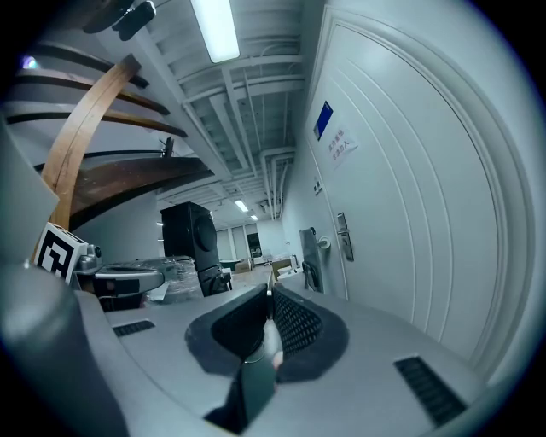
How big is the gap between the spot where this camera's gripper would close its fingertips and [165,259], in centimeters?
89.1

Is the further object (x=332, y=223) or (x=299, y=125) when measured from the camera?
(x=299, y=125)

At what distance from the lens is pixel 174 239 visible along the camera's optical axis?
129.9cm

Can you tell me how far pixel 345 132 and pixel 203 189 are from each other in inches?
114.10

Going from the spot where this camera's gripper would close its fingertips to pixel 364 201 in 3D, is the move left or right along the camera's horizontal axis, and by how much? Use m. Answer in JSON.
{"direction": "right", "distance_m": 0.483}

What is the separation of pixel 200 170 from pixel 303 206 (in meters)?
1.572

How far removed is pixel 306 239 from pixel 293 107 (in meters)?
1.544

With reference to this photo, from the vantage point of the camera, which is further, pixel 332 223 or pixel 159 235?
pixel 159 235

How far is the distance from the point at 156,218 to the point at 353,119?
10.133 ft

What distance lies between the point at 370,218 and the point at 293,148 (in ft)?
4.895

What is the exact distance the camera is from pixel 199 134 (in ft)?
3.808

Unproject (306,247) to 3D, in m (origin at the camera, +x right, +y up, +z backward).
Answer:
(0.391, -0.297, -1.455)

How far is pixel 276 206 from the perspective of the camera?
152.08 inches

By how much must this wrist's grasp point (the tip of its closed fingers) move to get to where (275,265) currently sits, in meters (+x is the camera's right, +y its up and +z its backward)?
(0.101, -1.313, -3.750)

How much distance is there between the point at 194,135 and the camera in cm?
115.4

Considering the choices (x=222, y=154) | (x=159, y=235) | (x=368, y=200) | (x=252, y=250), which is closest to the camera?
(x=368, y=200)

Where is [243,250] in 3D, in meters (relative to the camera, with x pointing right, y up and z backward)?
(-1.131, -1.118, -4.846)

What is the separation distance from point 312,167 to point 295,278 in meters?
2.329

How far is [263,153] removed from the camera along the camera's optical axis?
164.3 centimetres

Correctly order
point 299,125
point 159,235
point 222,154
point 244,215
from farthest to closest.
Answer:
point 244,215
point 159,235
point 222,154
point 299,125

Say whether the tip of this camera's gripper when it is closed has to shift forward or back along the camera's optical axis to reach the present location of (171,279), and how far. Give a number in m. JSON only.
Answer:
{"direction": "forward", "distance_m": 0.520}

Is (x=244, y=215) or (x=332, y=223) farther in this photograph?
(x=244, y=215)

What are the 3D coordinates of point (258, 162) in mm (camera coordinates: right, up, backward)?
(-253, 1067, -2210)

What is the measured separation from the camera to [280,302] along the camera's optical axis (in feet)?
0.301

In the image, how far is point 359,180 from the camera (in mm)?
588

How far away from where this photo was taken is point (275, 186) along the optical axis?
2807 millimetres

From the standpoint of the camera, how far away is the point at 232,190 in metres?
3.226
